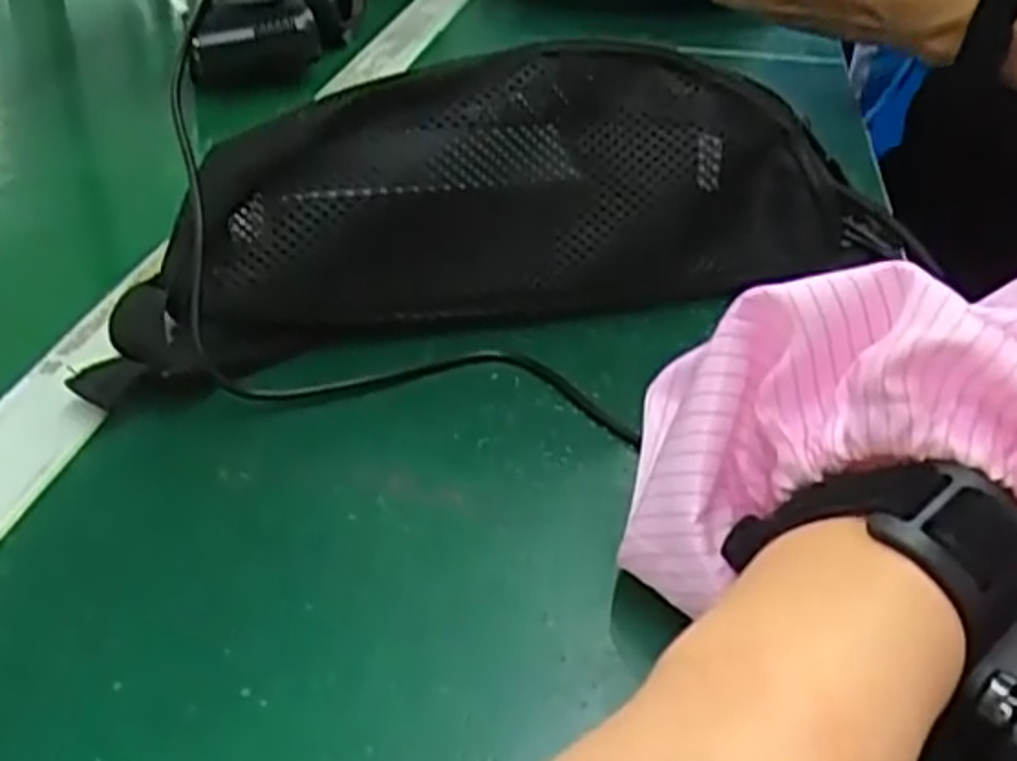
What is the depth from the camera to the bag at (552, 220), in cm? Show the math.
Edges: (70, 384), (919, 241)
Real span parallel to the image plane ≈ 34.0 cm
Span in the image = sqrt((919 - 70)^2 + (384 - 241)^2) = 861 px
Focal length ≈ 1030 px
Depth = focal length * real span / span in the image = 1030 * 34.0 / 861 = 40.7 cm
